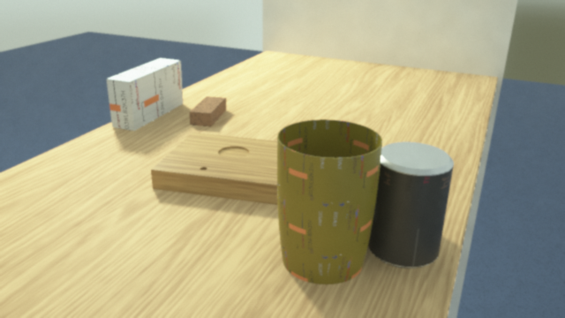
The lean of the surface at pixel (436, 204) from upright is 0°.
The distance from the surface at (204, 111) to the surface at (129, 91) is 12 centimetres.
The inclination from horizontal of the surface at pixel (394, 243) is 90°.
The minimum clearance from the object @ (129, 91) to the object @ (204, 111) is 5 centimetres.
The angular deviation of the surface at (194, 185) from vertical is 0°.
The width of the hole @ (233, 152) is 4 centimetres.
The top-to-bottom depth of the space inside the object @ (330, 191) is 13 centimetres.
